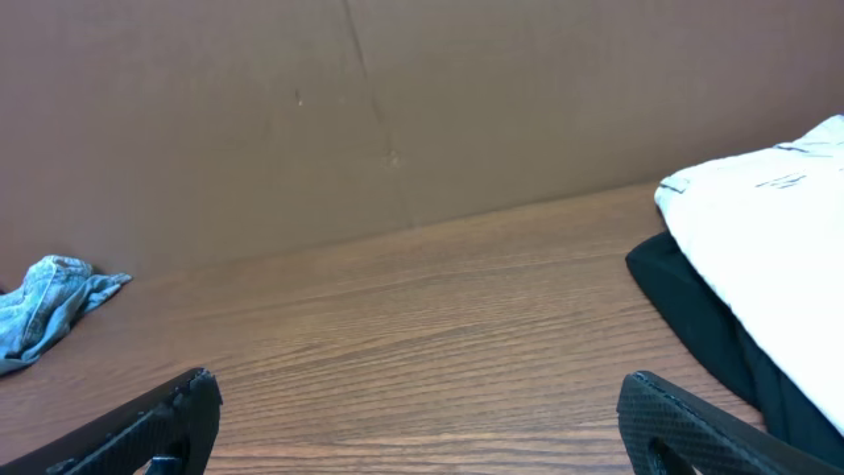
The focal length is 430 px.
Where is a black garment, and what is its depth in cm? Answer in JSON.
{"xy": [702, 321], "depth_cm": 32.5}
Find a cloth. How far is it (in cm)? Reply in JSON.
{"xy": [62, 290], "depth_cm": 65.7}
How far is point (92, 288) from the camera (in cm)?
71.3
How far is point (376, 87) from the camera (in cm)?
55.5
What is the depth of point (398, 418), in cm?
33.2
